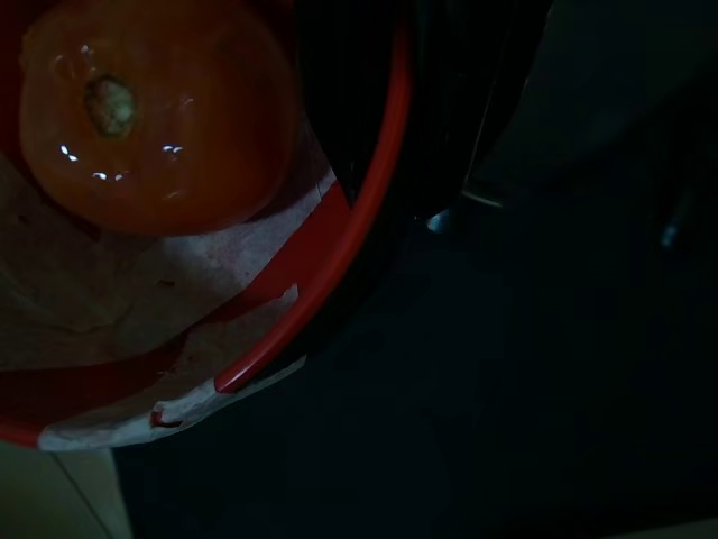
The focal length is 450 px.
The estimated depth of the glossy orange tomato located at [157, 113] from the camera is 9.0 cm.
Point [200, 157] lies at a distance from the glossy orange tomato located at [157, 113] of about 1.2 cm.
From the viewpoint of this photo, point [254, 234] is 12.5 cm away.
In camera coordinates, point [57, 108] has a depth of 9.5 cm.
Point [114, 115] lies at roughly 9.2 cm from the camera.
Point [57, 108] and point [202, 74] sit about 3.5 cm from each other.
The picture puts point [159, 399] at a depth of 8.4 cm.
